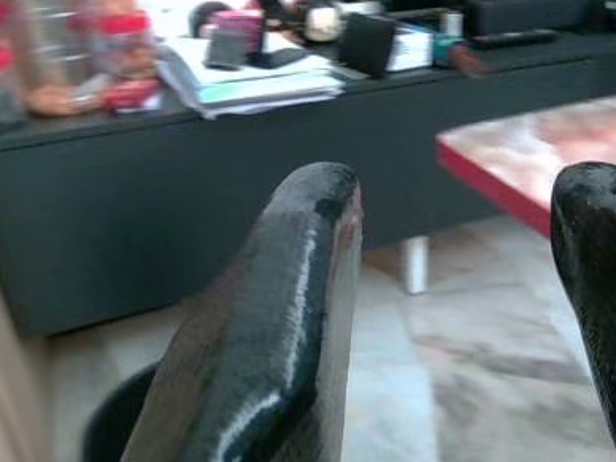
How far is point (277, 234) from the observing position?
0.235 feet

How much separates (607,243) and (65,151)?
3.180 ft

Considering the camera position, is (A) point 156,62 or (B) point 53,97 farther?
(A) point 156,62

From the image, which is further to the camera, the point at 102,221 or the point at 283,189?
the point at 102,221

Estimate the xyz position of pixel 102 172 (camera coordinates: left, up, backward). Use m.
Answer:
(0.304, 0.089, -0.987)

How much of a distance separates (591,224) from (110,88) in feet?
3.431

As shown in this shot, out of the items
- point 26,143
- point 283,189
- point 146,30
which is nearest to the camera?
point 283,189

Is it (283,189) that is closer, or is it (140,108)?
(283,189)

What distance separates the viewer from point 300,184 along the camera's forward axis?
0.085 metres

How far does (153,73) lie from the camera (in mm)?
1156

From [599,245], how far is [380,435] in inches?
42.90

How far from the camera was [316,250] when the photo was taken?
6.9cm

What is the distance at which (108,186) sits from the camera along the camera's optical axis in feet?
3.278

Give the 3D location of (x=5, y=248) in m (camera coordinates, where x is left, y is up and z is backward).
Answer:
(0.442, -0.024, -0.992)

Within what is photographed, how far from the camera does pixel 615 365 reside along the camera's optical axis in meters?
0.077

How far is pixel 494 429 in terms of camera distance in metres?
1.092

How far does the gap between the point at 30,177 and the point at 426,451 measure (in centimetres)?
74.8

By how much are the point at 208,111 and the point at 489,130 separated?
1.911 feet

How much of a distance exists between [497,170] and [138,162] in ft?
2.321

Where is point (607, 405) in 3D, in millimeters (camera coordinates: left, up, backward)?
(-39, -23, -81)

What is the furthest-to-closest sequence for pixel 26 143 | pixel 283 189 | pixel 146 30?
1. pixel 146 30
2. pixel 26 143
3. pixel 283 189

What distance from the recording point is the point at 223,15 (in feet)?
3.445

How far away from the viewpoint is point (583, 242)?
0.082 m
